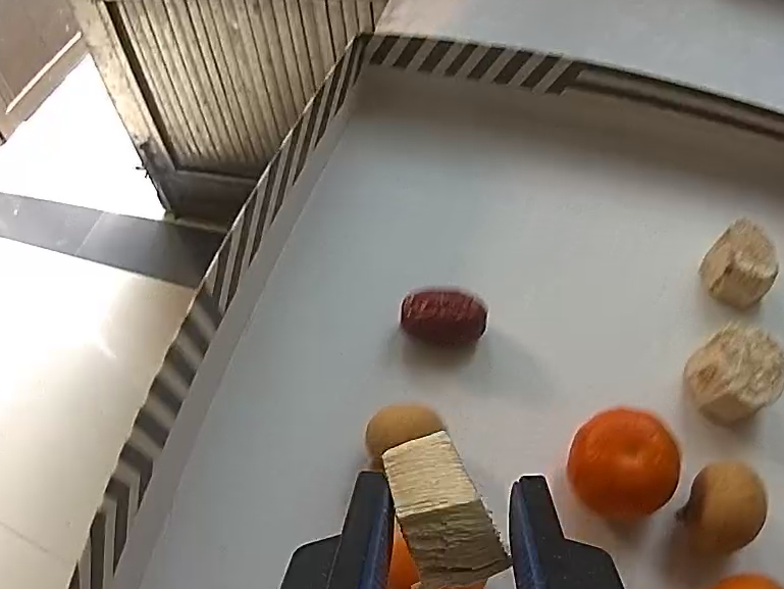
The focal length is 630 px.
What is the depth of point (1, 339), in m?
1.150
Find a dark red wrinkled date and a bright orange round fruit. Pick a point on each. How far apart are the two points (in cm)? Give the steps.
Dark red wrinkled date: pixel (447, 318), depth ≈ 20.6 cm
Bright orange round fruit: pixel (622, 452), depth ≈ 16.9 cm
Gap in the image plane ≈ 6.2 cm
Depth gap = 20.6 - 16.9 = 3.7 cm
Straight-line distance = √(gap in the image plane² + depth gap²) = √(6.2² + 3.7²) = 7.2 cm
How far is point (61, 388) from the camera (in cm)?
109.6
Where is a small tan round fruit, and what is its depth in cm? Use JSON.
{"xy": [724, 511], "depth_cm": 16.4}
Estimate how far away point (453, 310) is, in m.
0.207
